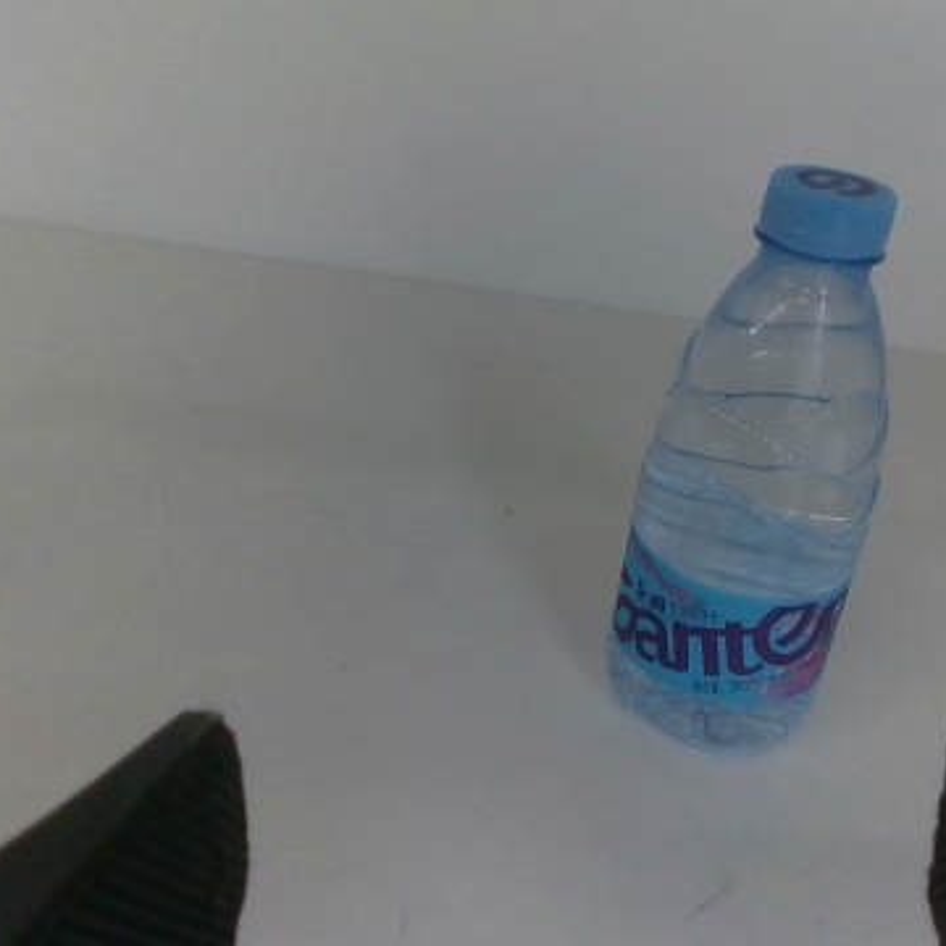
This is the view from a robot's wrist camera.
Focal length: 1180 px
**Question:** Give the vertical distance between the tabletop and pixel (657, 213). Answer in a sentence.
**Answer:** It's 0.059 meters up.

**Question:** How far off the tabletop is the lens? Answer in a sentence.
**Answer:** The camera is at 0.237 meters.

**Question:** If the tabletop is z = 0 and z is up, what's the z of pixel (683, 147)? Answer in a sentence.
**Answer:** Its height is 0.093 meters.

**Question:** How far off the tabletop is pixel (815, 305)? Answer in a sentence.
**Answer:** It's 0.141 meters up.

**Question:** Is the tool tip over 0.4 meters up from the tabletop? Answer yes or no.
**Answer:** no

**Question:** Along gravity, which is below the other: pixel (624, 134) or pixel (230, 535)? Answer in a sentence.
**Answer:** Pixel (230, 535) is lower.

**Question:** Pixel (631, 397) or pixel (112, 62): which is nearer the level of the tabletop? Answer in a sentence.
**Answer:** Pixel (631, 397) is lower.

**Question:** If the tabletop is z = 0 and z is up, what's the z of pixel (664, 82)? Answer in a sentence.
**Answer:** It's 0.123 meters up.

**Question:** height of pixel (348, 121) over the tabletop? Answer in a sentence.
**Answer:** Its height is 0.082 meters.

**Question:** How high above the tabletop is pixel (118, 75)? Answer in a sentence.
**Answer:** Its height is 0.088 meters.

